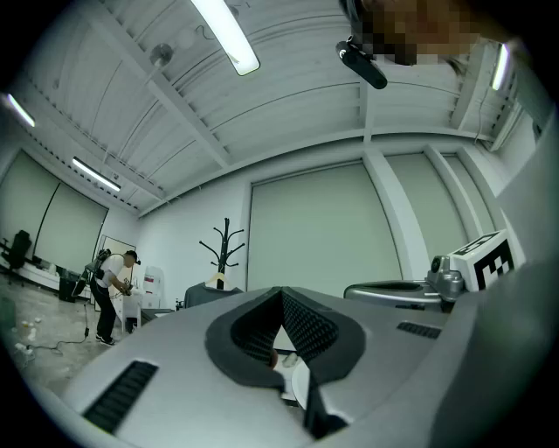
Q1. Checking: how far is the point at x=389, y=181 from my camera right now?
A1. Approx. 113.0 centimetres

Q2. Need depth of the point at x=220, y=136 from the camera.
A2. Approx. 151.3 centimetres

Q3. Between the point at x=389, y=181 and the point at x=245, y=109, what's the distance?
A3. Approx. 180.1 centimetres

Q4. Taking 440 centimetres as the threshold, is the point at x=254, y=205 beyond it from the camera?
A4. Nope

